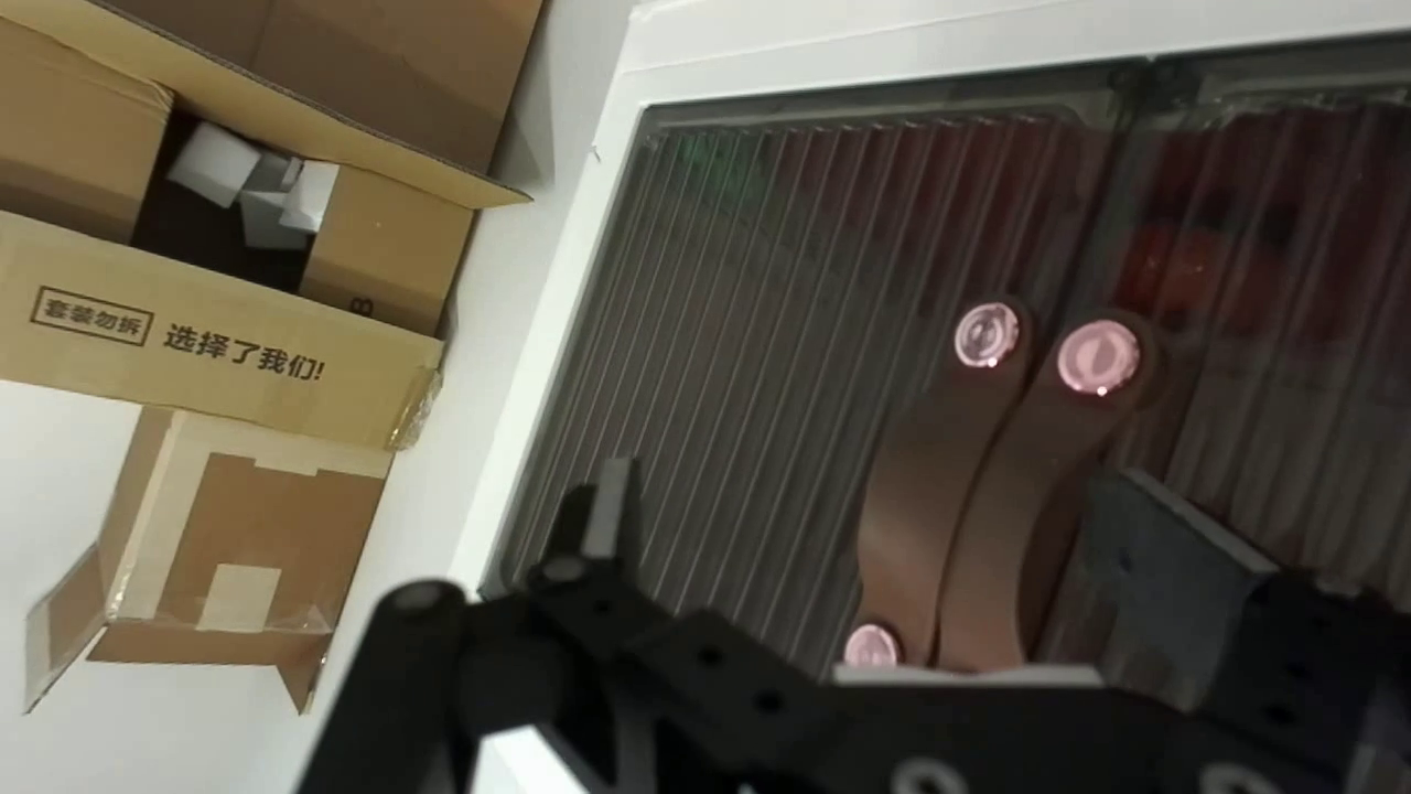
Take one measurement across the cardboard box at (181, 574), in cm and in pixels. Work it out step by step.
Physical span ~ 35.9 cm
Edges: (83, 554), (341, 607)
Apparent span = sqrt((341 - 83)**2 + (607 - 554)**2) = 263 px
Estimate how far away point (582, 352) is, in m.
0.30
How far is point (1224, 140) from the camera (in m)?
0.15
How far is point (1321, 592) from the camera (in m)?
0.11
